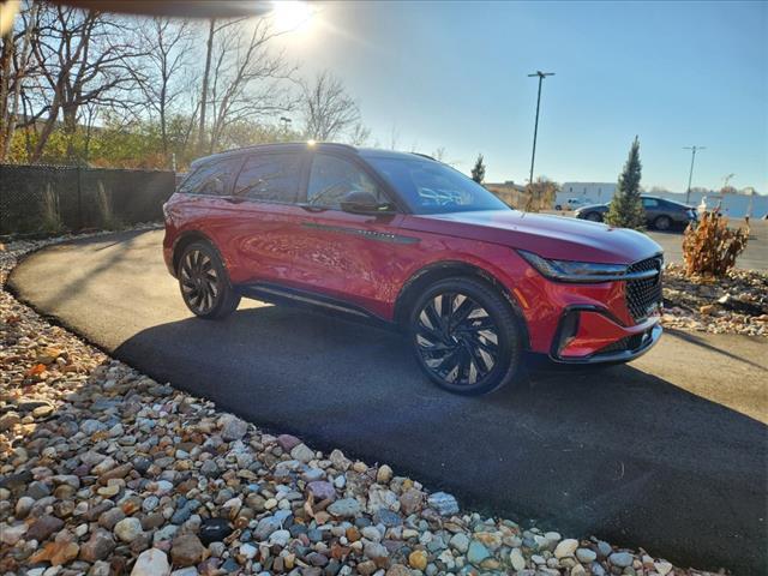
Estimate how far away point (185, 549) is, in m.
1.91
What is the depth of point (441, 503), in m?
2.30
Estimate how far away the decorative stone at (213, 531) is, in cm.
204.3
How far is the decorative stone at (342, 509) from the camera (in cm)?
222.9
